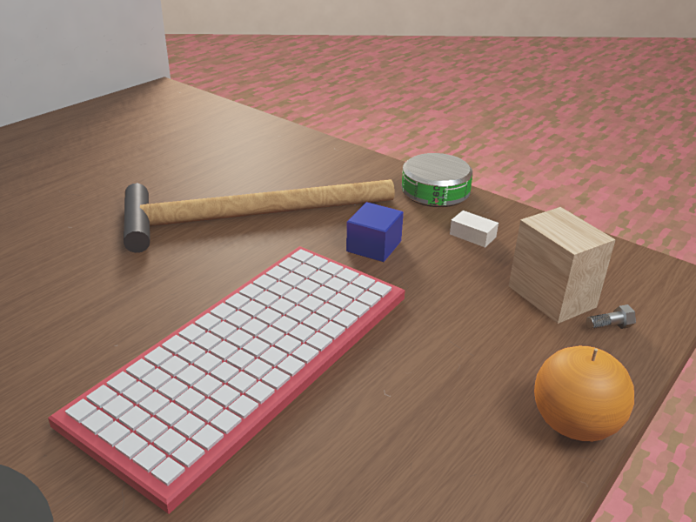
[request] Can you measure the block at 560,264 to the surface at 36,406? Answer in a sentence.
[reply] The surface at 36,406 lies at a distance from the block at 560,264 of about 46 cm.
[request] Give me the range from the camera to the block at 560,264. Answer in a sentence.
[reply] From the viewpoint of this photo, the block at 560,264 is 62 cm away.
[request] What depth would a depth sensor at the camera report for the can at 437,179? Answer in a sentence.
[reply] The distance between the camera and the can at 437,179 comes out to 81 cm.
[request] What is the depth value of the bolt at 613,318? Answer in a sentence.
[reply] The bolt at 613,318 sits 63 cm from the camera.
[request] Of the surface at 561,402 and the surface at 207,294, which is a longer way from the camera? Answer in a sentence.
[reply] Of the surface at 561,402 and the surface at 207,294, the camera is farther from the surface at 207,294.
